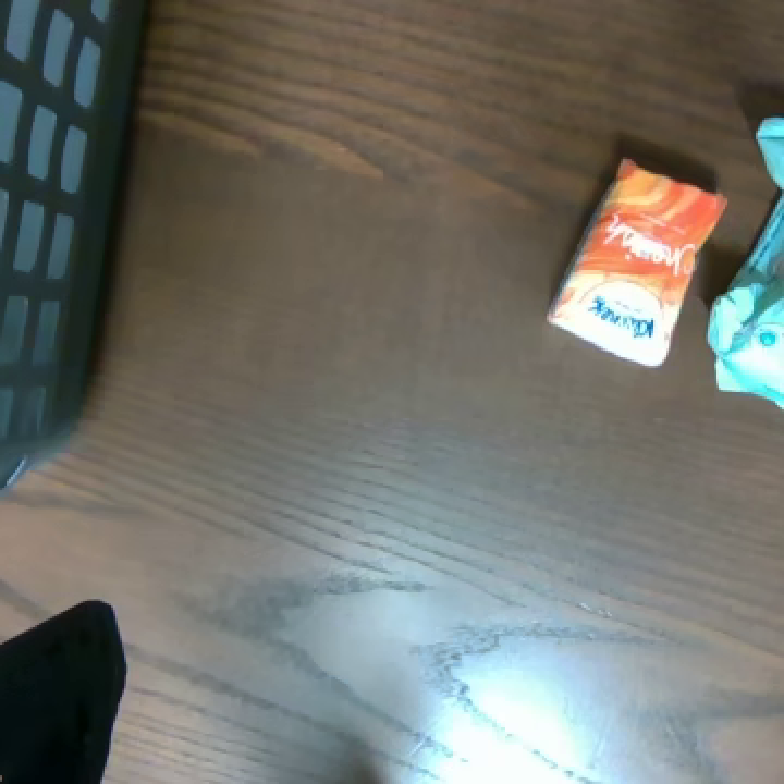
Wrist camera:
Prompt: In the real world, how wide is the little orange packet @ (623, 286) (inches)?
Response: 2 in

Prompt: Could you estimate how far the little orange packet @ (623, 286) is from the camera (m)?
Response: 0.29 m

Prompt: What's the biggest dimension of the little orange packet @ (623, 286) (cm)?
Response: 7 cm

